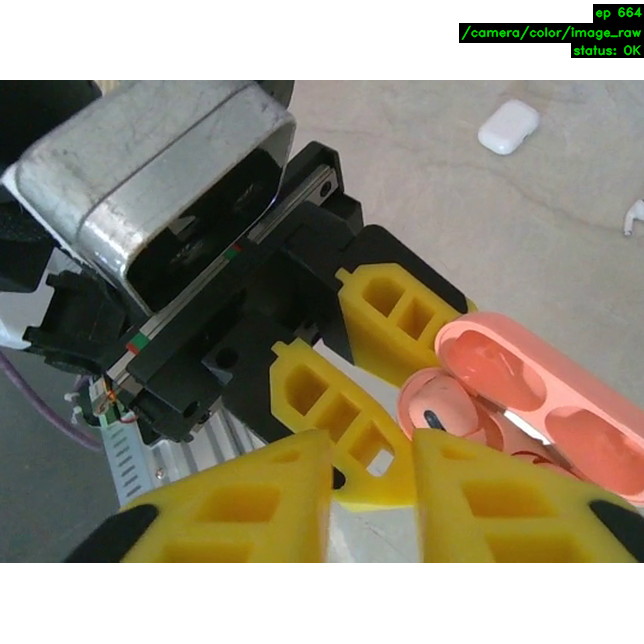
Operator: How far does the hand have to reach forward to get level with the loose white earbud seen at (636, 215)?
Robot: around 326 mm
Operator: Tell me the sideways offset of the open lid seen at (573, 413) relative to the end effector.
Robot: right: 48 mm
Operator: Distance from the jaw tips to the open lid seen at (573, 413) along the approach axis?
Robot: around 17 mm
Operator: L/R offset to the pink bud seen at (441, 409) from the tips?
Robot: right: 17 mm
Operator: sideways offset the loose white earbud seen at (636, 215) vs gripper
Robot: right: 237 mm
